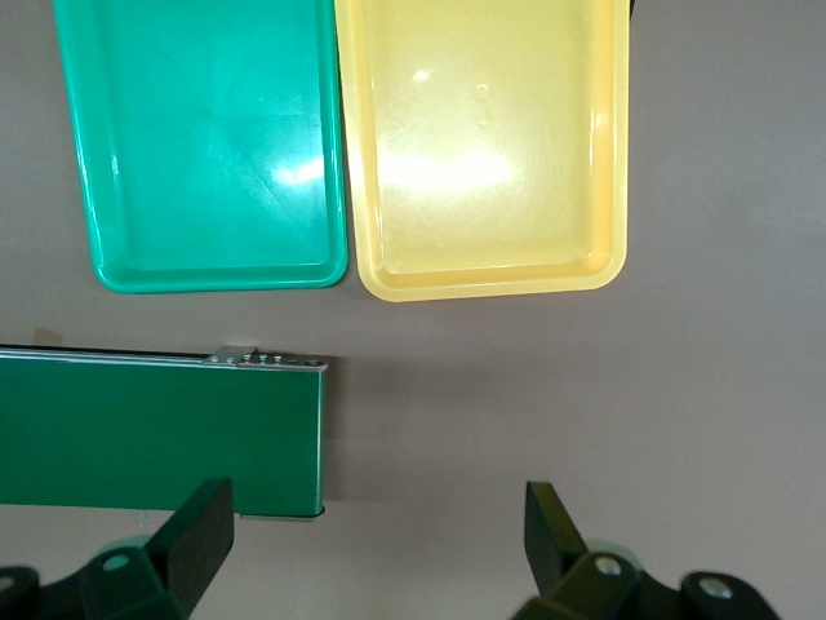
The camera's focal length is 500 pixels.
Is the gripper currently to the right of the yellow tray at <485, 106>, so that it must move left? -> no
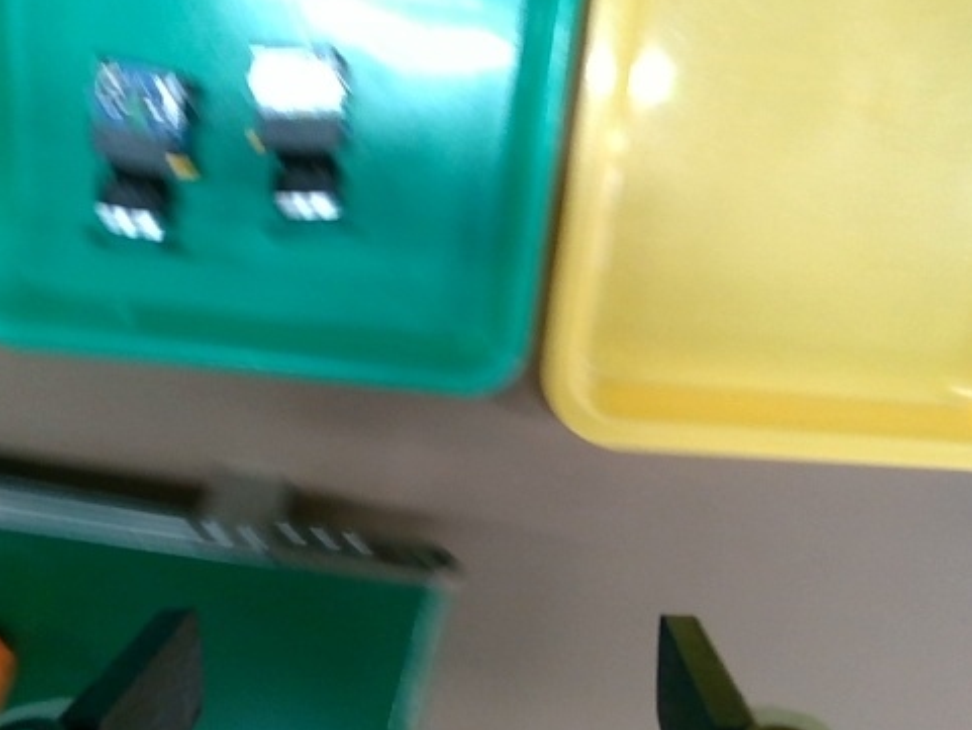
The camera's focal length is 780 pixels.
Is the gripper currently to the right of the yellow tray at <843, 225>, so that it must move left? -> no
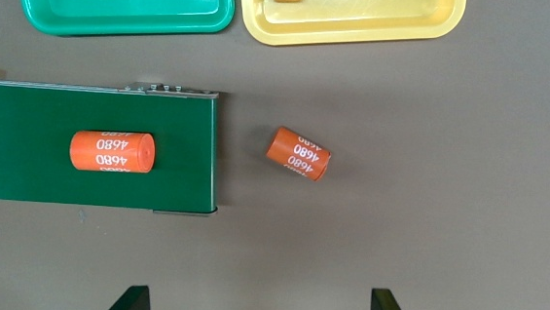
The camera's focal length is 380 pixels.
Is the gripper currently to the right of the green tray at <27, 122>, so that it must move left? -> yes
